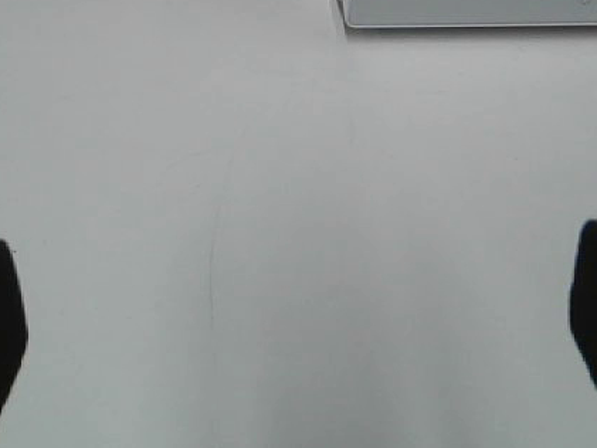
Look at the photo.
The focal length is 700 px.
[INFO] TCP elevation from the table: 247 mm
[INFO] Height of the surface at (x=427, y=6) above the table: 32 mm
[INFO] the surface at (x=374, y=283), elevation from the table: 0 mm
